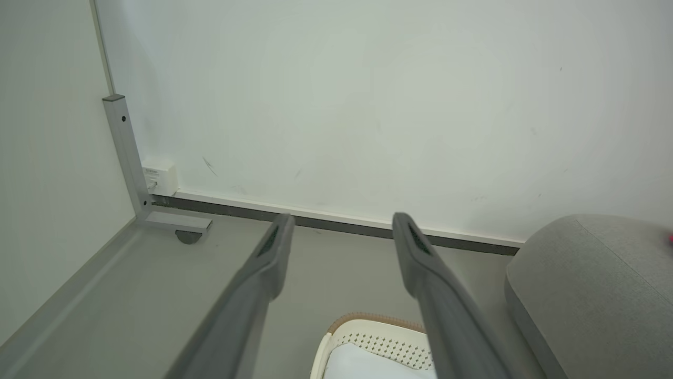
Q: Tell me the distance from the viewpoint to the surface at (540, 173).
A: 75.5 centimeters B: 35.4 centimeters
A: A: 75.5 centimeters
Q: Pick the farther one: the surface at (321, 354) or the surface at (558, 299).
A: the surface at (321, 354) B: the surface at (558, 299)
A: B: the surface at (558, 299)
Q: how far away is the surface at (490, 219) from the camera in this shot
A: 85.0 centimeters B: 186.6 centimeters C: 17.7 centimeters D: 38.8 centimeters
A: A: 85.0 centimeters
